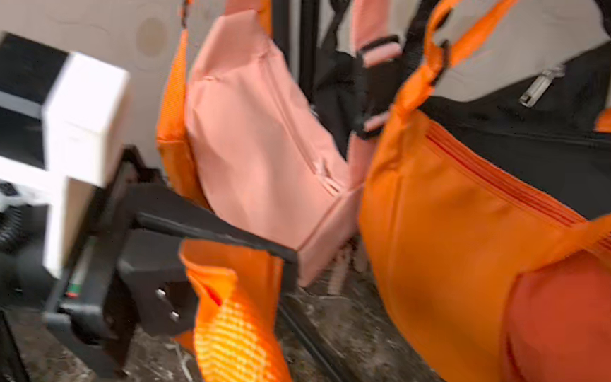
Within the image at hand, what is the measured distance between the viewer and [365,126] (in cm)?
38.1

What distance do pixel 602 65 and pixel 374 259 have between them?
0.199 metres

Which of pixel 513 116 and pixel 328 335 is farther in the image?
pixel 328 335

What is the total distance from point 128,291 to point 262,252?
0.063 meters

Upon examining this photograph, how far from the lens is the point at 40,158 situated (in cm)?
15.2

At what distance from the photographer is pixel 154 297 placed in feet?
0.679

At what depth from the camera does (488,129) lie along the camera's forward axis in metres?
0.435

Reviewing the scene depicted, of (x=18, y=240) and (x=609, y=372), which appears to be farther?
(x=609, y=372)

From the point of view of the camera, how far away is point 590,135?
37.2cm

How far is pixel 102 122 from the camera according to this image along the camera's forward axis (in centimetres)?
14.7

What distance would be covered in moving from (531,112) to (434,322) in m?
0.170

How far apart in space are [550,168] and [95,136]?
1.144 ft

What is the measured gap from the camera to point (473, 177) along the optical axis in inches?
15.02

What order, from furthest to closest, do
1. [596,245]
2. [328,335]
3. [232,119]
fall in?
1. [328,335]
2. [232,119]
3. [596,245]

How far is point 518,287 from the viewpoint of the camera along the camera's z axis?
34.2 cm

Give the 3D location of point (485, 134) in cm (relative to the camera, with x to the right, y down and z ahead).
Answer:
(14.4, -3.9, 43.8)

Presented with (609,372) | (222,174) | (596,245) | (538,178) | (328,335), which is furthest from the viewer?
(328,335)

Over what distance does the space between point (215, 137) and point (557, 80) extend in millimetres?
286

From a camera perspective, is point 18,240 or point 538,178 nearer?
point 18,240

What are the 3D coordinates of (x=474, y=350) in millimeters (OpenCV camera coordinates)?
(127, 117, 382)

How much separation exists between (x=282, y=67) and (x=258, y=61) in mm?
27

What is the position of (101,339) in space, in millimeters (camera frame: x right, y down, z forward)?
(-92, 62, 195)

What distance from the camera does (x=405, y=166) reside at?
0.380 metres
